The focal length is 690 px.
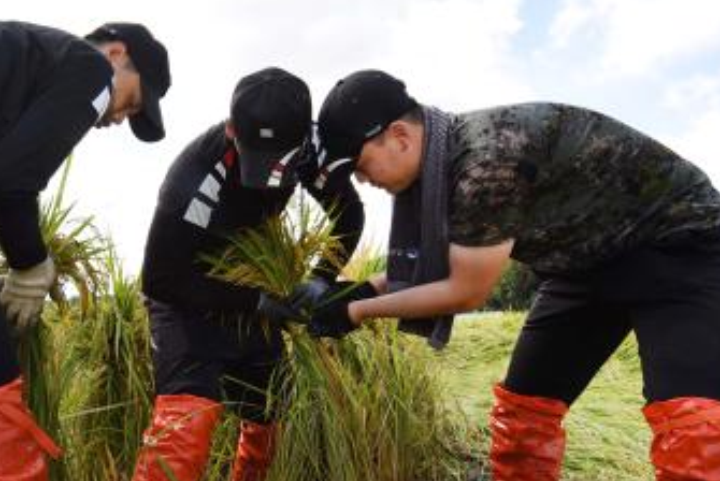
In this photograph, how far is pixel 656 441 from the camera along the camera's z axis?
1750 mm

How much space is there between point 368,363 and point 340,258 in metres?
0.42

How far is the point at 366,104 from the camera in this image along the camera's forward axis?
181cm

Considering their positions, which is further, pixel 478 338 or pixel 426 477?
pixel 478 338

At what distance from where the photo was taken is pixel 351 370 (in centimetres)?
238

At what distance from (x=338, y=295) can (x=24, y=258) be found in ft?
2.79

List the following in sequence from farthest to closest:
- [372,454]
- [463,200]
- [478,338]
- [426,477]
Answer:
[478,338] > [426,477] > [372,454] > [463,200]

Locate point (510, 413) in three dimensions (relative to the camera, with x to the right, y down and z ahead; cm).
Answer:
(47, 55, 227)

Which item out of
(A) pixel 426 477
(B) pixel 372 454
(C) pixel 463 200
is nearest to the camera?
(C) pixel 463 200

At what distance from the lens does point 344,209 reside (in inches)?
90.5

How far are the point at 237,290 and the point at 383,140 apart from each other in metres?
0.64

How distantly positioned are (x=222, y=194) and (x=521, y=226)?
33.5 inches

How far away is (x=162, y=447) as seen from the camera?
1.85m

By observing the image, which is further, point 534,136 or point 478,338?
point 478,338

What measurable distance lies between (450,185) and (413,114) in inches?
8.4

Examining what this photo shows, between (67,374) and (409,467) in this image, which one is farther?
(409,467)

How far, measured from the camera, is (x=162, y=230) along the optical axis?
2084mm

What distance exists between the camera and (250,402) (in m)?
2.24

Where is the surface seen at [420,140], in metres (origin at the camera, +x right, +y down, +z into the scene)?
(0.14, -0.25, 1.88)

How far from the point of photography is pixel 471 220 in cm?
178

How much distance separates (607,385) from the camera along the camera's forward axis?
557cm

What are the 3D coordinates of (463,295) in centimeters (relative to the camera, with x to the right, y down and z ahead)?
(25, 14, 180)

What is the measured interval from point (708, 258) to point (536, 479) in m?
0.83
